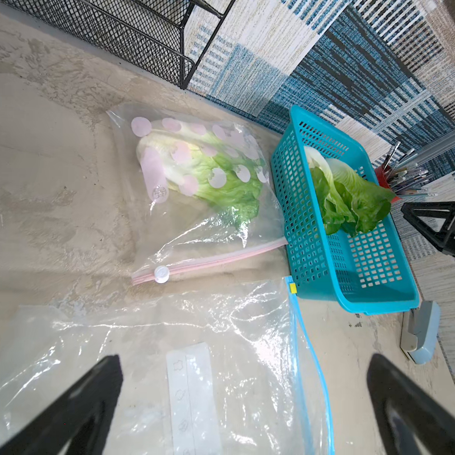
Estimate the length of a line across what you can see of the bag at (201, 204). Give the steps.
True size ≈ 19.1 cm
Opposite edges: (188, 115), (210, 266)
Size in the image = √((210 − 188)² + (266 − 115)²) = 153 px
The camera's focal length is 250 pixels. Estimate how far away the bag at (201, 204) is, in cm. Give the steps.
Distance = focal length × true size ÷ size in the image = 250 × 19.1 ÷ 153 = 31.2 cm
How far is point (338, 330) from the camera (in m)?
0.46
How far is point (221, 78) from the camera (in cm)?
49.1
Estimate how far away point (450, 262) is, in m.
0.72
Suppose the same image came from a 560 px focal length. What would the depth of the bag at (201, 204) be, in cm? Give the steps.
Distance = focal length × true size ÷ size in the image = 560 × 19.1 ÷ 153 = 69.9 cm
